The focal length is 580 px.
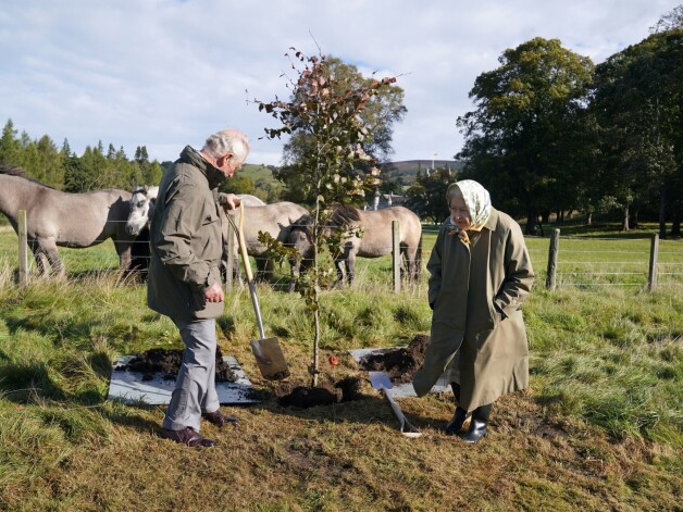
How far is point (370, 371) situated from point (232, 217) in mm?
2039

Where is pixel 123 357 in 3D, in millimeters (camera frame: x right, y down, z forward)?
(-2188, 1015, 5797)

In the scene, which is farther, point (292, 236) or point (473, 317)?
point (292, 236)

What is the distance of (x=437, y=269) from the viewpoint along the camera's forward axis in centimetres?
427

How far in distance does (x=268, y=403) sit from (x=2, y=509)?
6.95ft

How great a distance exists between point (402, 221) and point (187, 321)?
26.6ft

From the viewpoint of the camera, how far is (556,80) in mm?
34868

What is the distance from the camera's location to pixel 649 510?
131 inches

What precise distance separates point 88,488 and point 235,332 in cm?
340

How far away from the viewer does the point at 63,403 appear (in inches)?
174

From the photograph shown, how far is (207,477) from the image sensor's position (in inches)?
138

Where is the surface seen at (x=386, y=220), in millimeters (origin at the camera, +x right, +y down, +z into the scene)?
(890, -709, 11408)

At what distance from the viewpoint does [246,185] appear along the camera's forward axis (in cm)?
6967

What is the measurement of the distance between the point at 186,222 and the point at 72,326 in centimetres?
364

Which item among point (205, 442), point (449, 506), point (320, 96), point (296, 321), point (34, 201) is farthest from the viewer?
point (34, 201)

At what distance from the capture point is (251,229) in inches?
415

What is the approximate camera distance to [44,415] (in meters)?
4.15

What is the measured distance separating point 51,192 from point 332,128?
6631mm

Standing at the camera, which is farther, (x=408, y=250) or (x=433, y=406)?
(x=408, y=250)

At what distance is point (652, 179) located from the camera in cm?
2945

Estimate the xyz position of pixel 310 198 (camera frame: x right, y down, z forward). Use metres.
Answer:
(-0.29, -0.54, 5.43)

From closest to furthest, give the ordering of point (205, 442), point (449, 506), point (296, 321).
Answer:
point (449, 506), point (205, 442), point (296, 321)

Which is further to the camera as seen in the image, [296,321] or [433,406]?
[296,321]
